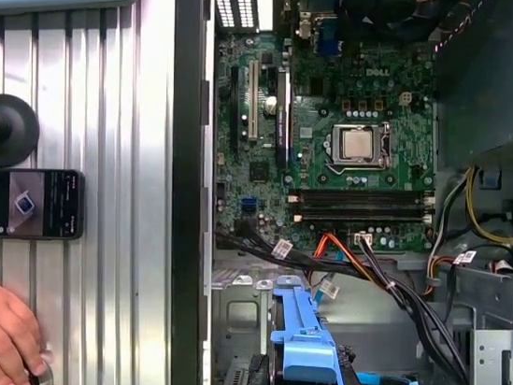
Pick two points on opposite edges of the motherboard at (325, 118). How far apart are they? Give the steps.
Physical size ~ 19.9 cm
Opposite edges: (322, 230), (327, 54)
Size in pixels = sqrt((327 - 322)**2 + (230 - 54)**2) = 176 px
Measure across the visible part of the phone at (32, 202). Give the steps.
Physical size ~ 7.8 cm
Opposite edges: (32, 169), (32, 238)
Size in pixels = 238 - 169 = 69 px
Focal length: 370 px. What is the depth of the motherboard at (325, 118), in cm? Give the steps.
Depth = focal length * physical size / size in pixels = 370 * 19.9 / 176 = 41.8 cm
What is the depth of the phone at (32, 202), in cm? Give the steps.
Depth = focal length * physical size / size in pixels = 370 * 7.8 / 69 = 41.8 cm
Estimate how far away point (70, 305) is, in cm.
42.7
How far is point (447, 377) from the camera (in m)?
0.390
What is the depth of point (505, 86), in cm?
29.6
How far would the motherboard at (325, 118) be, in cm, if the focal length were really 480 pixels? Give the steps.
Depth = focal length * physical size / size in pixels = 480 * 19.9 / 176 = 54.3 cm
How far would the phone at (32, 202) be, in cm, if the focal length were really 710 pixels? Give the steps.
Depth = focal length * physical size / size in pixels = 710 * 7.8 / 69 = 80.3 cm
